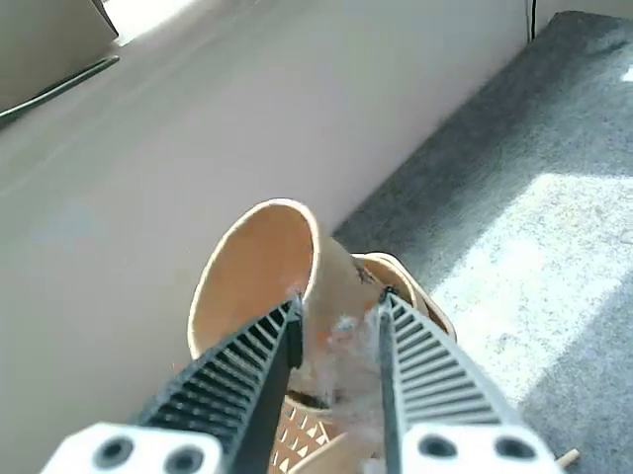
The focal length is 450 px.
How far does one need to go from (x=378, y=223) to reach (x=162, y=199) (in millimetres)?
220

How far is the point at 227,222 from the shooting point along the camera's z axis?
0.405 m

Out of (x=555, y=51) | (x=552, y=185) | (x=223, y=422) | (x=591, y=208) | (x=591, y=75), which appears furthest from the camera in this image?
(x=555, y=51)

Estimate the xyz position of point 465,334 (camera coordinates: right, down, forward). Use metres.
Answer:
(0.118, 0.077, 0.352)

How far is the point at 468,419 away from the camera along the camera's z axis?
0.270ft

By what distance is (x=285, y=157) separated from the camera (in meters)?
0.415

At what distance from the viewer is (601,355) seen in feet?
0.990

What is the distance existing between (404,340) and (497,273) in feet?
0.979

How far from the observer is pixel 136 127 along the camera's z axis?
32.3cm

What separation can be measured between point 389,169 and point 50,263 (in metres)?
0.343

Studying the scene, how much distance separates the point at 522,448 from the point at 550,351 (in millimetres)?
281

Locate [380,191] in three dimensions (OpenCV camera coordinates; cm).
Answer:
(7.3, -5.2, 50.1)

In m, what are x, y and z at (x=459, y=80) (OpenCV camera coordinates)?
(0.166, -0.182, 0.519)

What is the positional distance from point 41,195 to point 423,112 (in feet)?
1.261

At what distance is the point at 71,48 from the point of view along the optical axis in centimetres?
26.2

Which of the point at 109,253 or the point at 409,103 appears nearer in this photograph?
the point at 109,253

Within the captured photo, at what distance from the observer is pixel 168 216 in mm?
367

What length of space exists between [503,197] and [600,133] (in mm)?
109

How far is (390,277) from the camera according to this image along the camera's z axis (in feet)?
0.661

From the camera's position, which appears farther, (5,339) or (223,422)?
(5,339)

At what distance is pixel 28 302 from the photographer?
32.7 centimetres

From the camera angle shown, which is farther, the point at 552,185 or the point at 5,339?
the point at 552,185

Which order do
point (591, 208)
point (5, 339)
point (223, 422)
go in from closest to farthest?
point (223, 422) < point (5, 339) < point (591, 208)
